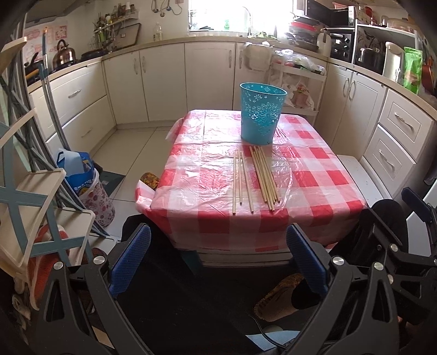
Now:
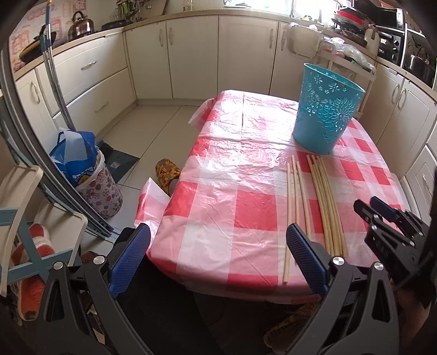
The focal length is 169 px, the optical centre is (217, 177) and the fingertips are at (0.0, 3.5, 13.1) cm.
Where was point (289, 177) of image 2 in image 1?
[234, 160]
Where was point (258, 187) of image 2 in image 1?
[213, 167]
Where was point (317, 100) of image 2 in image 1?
[249, 107]
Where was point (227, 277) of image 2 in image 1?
[197, 213]
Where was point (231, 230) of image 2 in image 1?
[198, 190]
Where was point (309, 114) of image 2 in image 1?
[247, 118]
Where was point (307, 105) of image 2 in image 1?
[244, 113]
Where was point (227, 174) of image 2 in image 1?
[193, 162]
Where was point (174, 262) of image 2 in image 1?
[165, 209]
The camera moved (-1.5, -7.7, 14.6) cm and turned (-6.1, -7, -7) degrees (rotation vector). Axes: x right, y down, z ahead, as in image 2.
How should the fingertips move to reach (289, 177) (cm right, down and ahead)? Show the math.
Same point in image 1: (234, 160)
Lens distortion: small
With the camera's turn undone = (234, 160) rotated by (6.1, 7, 7) degrees = (259, 145)
Parallax in y = 145 - 177 = -32 px
Pixels from centre = 145 - 177 = -32 px
Depth = (focal length * move down - pixels from centre * move ahead) / parallax = (169 * (-7.7) - (-32) * 14.6) / (-32) = (-1301.3 - (-467.2)) / (-32) = -834.1 / (-32) = 26.1 cm
Right of the camera ~ 11.9 cm
Down from the camera ~ 0.0 cm
Offset = (right, down, depth) - fingertips = (11.9, 0.0, 26.1) - (0.0, 3.5, 13.1) = (11.9, -3.5, 13.0) cm
Would the fingertips close on that exact spot? no
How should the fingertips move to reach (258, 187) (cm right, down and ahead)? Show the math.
Same point in image 1: (213, 167)
Lens distortion: small
With the camera's turn undone = (213, 167) rotated by (6.1, 7, 7) degrees = (236, 150)
Parallax in y = 150 - 187 = -37 px
Pixels from centre = 150 - 177 = -27 px
Depth = (focal length * move down - pixels from centre * move ahead) / parallax = (169 * (-7.7) - (-27) * 14.6) / (-37) = (-1301.3 - (-394.2)) / (-37) = -907.1 / (-37) = 24.5 cm
Right of the camera ~ 6.1 cm
Down from the camera ~ 1.5 cm
Offset = (right, down, depth) - fingertips = (6.1, 1.5, 24.5) - (0.0, 3.5, 13.1) = (6.1, -2.0, 11.4) cm
Would the fingertips close on that exact spot? no
